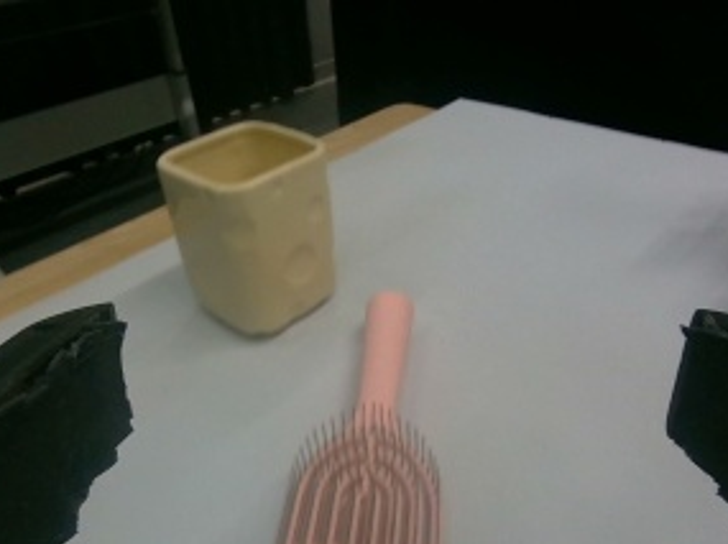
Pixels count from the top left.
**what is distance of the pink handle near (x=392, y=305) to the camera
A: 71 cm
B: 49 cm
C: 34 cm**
C

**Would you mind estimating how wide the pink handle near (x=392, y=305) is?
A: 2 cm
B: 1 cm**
A

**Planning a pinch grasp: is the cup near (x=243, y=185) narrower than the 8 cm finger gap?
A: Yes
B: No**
B

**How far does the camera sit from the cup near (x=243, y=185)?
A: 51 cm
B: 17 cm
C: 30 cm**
C

